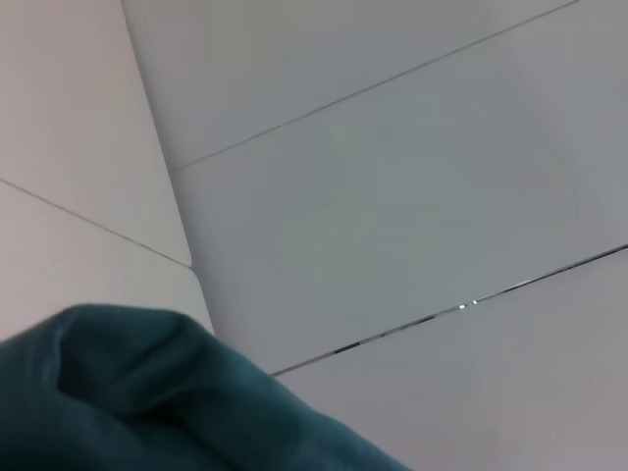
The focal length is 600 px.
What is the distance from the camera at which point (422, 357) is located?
881 mm

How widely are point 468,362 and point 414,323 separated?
0.306 ft

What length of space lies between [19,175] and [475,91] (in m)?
0.68

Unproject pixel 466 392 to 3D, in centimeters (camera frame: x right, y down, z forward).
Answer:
(22.7, 21.9, 85.8)

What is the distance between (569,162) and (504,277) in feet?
0.65

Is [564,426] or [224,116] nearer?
[564,426]

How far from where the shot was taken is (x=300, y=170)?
38.53 inches

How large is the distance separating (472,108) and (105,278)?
609 millimetres

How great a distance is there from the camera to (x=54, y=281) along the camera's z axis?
0.55 m

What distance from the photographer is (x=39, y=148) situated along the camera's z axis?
62.1 centimetres

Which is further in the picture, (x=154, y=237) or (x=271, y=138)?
(x=271, y=138)

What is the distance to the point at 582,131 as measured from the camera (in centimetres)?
89.7

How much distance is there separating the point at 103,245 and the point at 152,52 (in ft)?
1.73

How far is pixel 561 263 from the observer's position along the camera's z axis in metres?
0.86

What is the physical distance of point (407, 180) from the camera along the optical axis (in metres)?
0.94

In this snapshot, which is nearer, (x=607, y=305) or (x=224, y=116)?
(x=607, y=305)

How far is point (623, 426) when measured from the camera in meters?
0.80

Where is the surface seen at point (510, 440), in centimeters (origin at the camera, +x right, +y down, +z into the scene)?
(28.0, 27.7, 83.3)

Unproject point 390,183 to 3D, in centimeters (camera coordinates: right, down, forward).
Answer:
(13.0, -8.9, 94.2)

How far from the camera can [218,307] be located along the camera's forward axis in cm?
96.3

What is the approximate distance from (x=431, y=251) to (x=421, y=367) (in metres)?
0.17
